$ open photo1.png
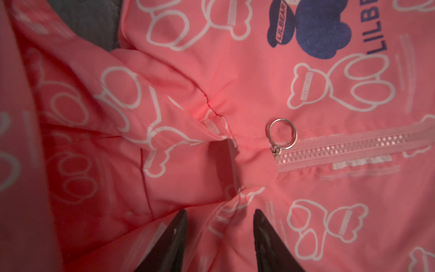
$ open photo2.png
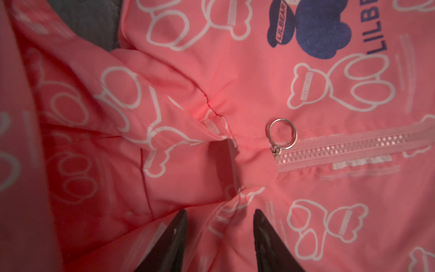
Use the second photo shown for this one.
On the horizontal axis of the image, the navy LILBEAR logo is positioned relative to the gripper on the right.
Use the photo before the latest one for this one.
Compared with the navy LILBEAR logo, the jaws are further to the left in the image.
